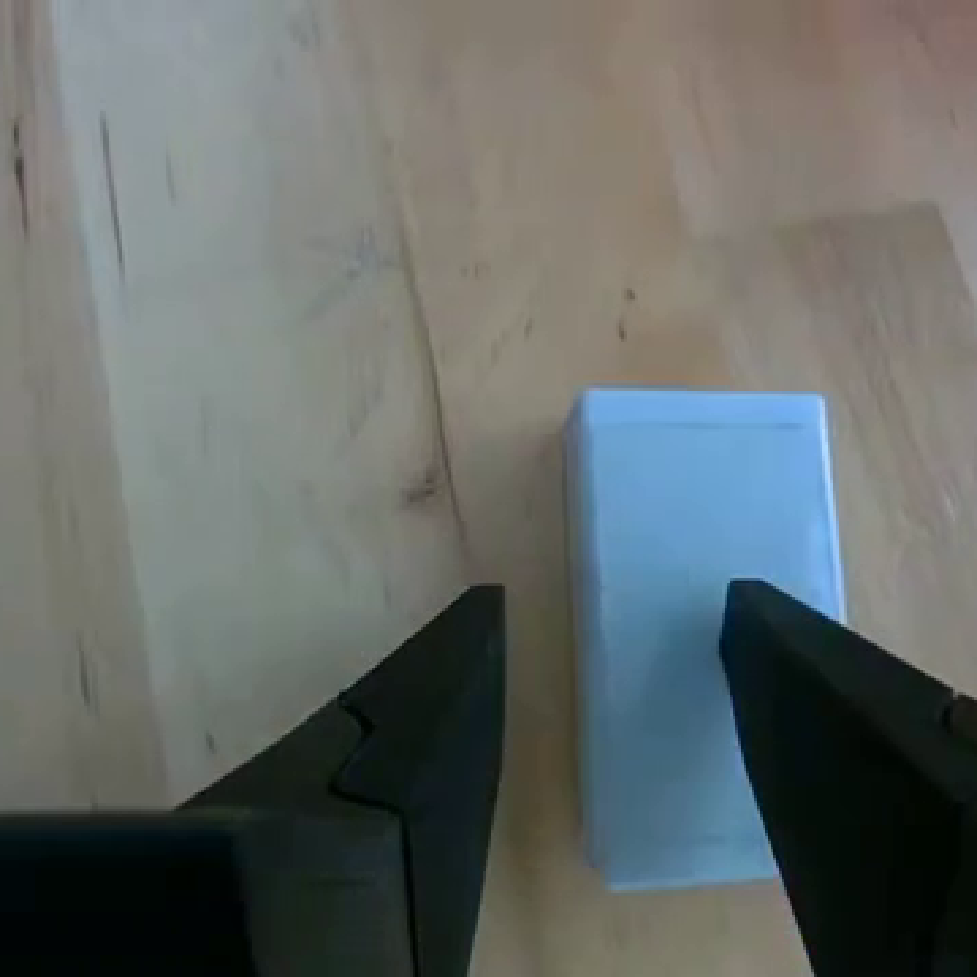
vertical end effector jog to the white block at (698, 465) in wrist frame = 20 millimeters up.
the white block ahead of fingertips along the gripper's pointing direction = 8 millimeters.
